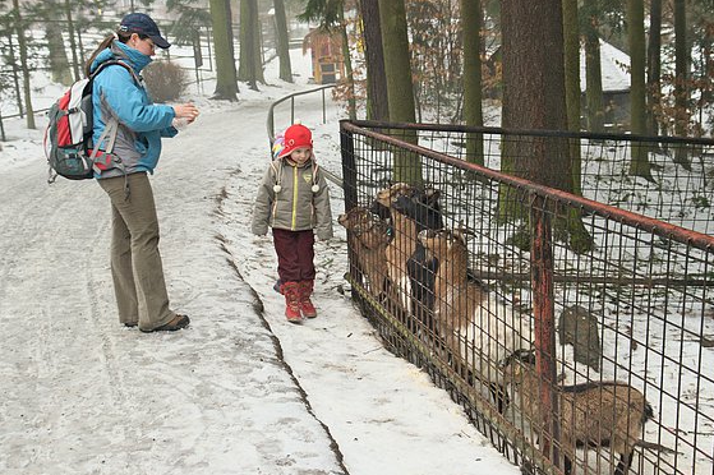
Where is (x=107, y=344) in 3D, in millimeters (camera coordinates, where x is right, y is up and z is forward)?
(-1632, -699, 5417)

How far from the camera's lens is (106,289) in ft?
21.9

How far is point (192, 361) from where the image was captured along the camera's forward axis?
16.6ft

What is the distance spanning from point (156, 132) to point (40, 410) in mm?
1856

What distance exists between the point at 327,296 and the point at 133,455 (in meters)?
3.56

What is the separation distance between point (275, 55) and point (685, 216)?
55.2m

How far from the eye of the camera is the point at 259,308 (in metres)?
6.34

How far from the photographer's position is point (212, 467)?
378 centimetres

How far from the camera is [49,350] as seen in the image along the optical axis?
5.33 metres

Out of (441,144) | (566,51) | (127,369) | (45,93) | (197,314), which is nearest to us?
(127,369)

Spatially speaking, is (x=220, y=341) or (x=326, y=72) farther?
(x=326, y=72)

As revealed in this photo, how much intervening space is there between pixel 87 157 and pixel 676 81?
52.3ft

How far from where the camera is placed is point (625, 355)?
646 centimetres

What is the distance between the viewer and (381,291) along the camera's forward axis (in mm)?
6206

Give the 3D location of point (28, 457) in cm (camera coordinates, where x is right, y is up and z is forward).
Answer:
(-155, -104, 389)

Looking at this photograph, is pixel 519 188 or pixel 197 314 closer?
pixel 519 188

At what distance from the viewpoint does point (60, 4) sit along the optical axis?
920 inches

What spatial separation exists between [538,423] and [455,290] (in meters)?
1.27

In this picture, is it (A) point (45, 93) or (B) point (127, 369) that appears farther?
(A) point (45, 93)

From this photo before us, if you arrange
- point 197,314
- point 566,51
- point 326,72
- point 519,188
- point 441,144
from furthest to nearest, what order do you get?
point 326,72 → point 441,144 → point 566,51 → point 197,314 → point 519,188

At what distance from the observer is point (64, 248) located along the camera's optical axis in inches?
320

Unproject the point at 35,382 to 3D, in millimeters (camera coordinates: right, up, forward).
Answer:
(-1874, -844, 4800)

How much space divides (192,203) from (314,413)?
6190 millimetres
